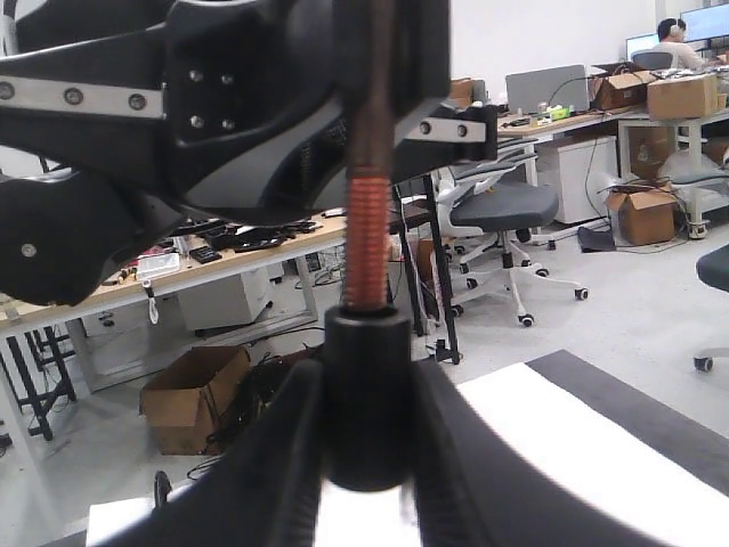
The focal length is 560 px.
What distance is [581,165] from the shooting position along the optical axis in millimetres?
3486

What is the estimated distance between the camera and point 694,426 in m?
0.637

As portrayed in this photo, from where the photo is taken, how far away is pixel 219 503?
0.070 m

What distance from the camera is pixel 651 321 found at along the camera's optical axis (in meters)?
2.340

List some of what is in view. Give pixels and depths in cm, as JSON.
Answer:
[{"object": "black sleeve", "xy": [367, 342], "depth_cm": 10.4}]

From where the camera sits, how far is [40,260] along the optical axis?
235 millimetres

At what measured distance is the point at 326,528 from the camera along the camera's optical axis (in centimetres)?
60.0

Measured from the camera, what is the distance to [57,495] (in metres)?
1.954

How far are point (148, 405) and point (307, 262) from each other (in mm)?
1692

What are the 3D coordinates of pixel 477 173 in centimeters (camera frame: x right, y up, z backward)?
(50.3, 44.5, -247.3)

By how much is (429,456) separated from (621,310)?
2648 millimetres

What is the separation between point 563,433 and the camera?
2.194ft

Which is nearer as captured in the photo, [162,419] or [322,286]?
[162,419]

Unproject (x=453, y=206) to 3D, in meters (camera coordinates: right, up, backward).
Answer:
(0.419, 0.314, -2.617)

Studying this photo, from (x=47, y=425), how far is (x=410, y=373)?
2.679 m

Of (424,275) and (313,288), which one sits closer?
(424,275)

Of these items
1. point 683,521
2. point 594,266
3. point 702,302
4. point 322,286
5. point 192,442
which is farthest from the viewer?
point 322,286

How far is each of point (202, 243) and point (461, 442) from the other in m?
1.962
